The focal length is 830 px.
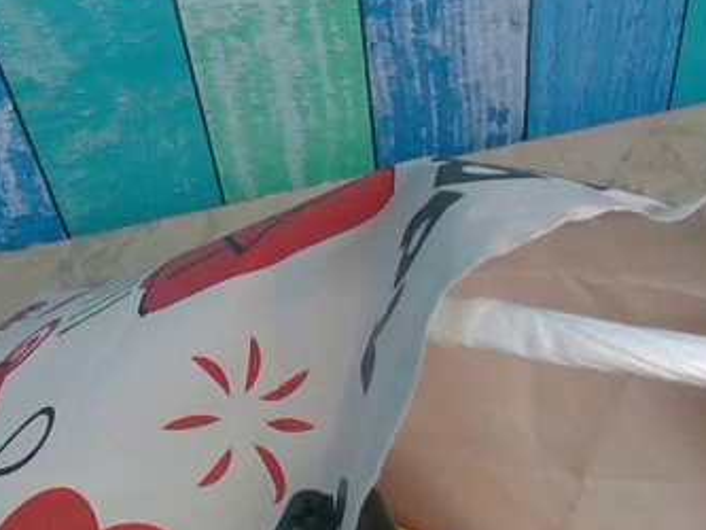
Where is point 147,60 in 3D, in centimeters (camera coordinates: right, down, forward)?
(-10.8, -10.8, 43.0)

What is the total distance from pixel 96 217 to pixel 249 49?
137 mm

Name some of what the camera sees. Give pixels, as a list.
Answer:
- paper bag (73, 456)

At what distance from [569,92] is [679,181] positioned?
0.286 ft

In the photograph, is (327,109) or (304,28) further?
(327,109)

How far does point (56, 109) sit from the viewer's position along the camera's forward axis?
436 millimetres

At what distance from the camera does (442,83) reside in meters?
0.48

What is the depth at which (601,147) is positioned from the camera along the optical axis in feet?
1.59

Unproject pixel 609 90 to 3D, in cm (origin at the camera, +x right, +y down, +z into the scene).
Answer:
(15.6, -10.7, 50.5)

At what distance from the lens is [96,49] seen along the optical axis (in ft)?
1.38

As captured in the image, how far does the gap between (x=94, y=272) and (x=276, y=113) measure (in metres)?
0.13

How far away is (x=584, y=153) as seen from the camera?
480mm

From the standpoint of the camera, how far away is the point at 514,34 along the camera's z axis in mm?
466

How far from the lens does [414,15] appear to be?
44.6 cm

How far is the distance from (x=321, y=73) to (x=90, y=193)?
15.1 cm

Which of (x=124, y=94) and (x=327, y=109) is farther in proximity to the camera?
(x=327, y=109)

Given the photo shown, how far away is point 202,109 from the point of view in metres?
0.46
